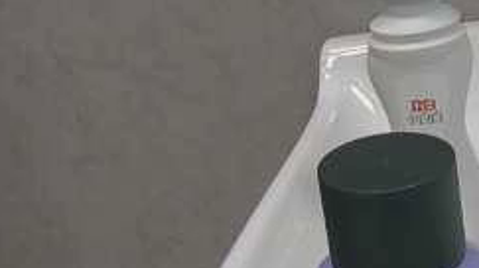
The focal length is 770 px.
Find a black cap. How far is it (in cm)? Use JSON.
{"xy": [389, 184], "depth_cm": 17.2}
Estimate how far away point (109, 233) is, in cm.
62.2
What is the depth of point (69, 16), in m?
0.548
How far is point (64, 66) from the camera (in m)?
0.566
